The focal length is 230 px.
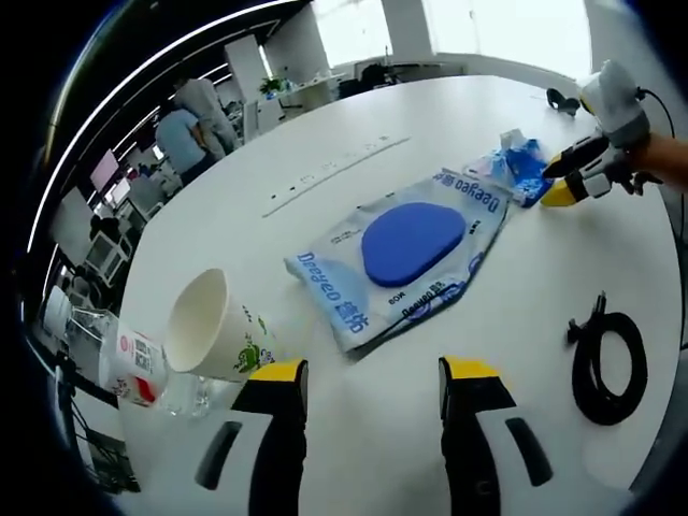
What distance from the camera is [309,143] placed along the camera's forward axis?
458 mm

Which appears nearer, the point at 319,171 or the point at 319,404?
the point at 319,404

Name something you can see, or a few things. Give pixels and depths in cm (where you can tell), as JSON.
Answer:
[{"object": "crumpled blue bag", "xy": [513, 171], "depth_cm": 22.3}, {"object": "paper cup", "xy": [216, 327]}, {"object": "coiled black cable", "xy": [610, 366]}, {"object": "white desk", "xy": [355, 140], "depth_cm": 40.7}, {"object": "red-and-white label", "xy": [139, 368]}]

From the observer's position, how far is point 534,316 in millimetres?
143

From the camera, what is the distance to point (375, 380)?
0.146m

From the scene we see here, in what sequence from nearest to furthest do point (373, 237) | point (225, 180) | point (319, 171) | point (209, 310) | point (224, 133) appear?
point (209, 310) → point (373, 237) → point (319, 171) → point (225, 180) → point (224, 133)

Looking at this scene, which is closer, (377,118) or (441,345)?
(441,345)

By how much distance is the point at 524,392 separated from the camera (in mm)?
112

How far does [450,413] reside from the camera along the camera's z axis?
7.3cm

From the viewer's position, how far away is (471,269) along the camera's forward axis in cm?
17.1

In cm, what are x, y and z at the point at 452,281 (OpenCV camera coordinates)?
(6.8, 1.3, 17.1)

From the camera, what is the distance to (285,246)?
251 millimetres

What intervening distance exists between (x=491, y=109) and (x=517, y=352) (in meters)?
0.639

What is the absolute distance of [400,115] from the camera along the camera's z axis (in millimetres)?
471

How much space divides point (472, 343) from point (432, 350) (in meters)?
0.030

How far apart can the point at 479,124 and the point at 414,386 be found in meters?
0.505

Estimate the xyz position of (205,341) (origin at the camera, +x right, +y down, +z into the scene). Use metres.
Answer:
(-0.122, 0.058, 0.134)

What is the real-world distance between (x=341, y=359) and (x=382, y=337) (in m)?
0.036
